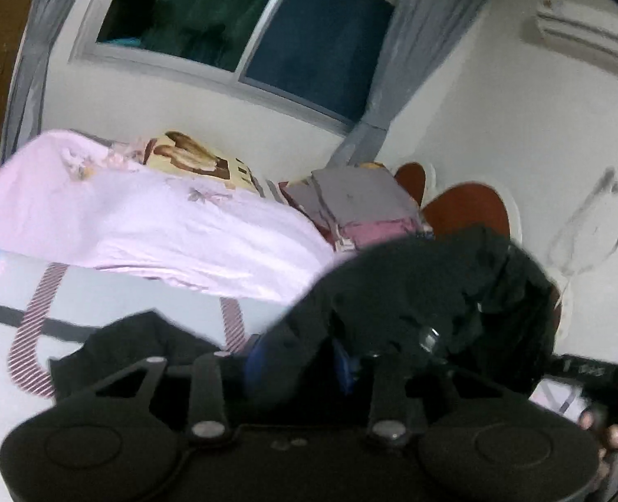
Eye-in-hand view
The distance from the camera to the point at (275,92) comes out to 56.4 inches.
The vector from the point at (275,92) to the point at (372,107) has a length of 21.0 inches.
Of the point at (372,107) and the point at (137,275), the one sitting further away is the point at (372,107).
